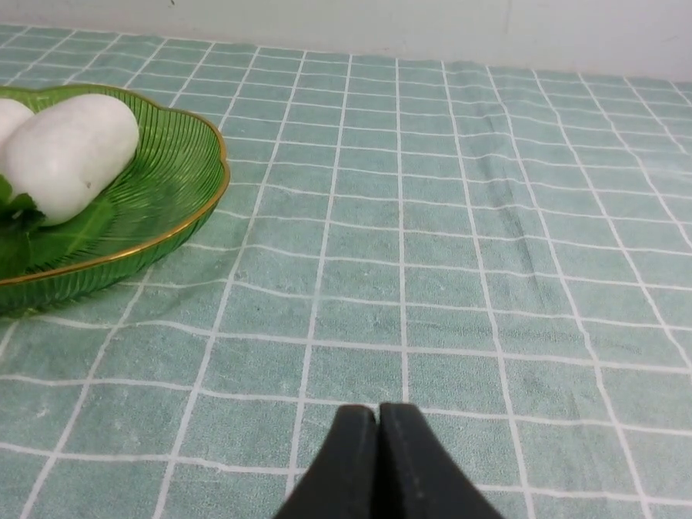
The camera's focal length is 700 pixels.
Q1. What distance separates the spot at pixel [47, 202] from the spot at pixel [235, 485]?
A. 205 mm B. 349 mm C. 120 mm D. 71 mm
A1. A

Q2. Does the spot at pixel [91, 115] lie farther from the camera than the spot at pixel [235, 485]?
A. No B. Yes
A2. B

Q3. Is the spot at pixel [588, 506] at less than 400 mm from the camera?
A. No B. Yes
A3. B

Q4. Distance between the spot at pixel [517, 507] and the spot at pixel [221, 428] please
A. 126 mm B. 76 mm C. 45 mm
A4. A

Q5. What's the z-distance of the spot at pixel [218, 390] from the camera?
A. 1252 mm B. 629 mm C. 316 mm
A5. C

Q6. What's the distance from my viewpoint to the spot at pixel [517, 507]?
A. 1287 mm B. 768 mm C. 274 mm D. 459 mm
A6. C

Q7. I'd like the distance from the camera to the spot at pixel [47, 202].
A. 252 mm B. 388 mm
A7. B

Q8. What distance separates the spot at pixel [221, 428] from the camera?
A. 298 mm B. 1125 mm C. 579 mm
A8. A

